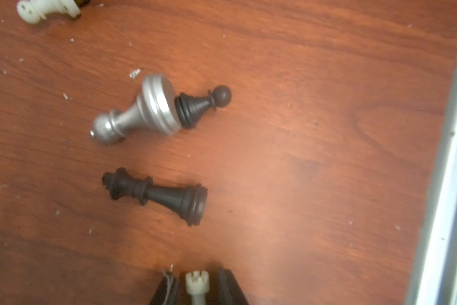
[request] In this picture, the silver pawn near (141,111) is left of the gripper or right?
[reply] left
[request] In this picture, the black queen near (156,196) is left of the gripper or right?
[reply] left
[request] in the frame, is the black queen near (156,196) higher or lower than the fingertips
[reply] higher
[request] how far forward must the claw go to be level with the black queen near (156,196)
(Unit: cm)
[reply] 1.1 cm
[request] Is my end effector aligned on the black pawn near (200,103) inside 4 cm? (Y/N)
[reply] N
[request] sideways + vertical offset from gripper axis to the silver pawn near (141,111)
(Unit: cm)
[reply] left 2.5 cm, then up 6.8 cm
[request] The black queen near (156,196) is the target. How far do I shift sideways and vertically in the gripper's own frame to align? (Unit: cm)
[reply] left 2.0 cm, then up 3.5 cm
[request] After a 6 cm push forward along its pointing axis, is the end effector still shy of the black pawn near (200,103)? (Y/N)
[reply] N
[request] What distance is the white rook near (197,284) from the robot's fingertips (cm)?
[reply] 0.5 cm
